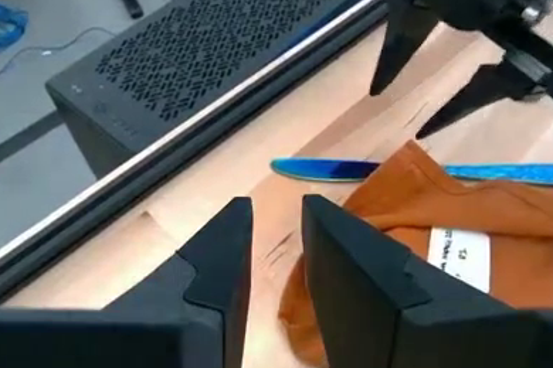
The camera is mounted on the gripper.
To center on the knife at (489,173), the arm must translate right.
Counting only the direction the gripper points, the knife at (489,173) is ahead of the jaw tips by 22 cm.
